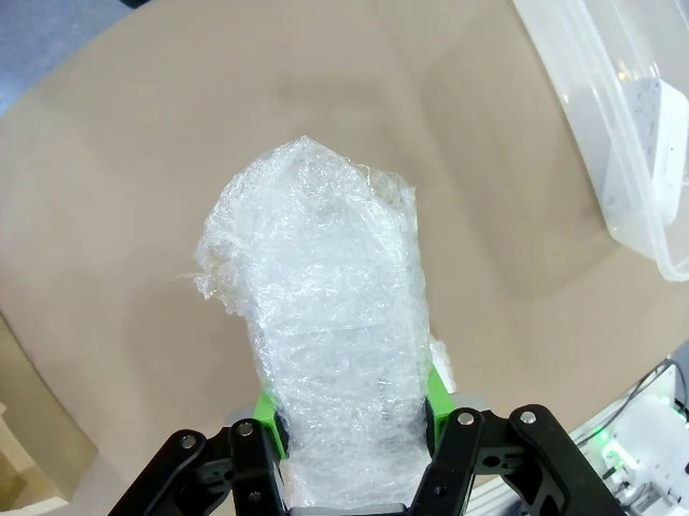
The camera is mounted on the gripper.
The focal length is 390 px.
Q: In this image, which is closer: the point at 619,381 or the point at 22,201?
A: The point at 22,201
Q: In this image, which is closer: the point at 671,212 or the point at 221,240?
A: The point at 221,240
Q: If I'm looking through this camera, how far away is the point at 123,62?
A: 25.8cm
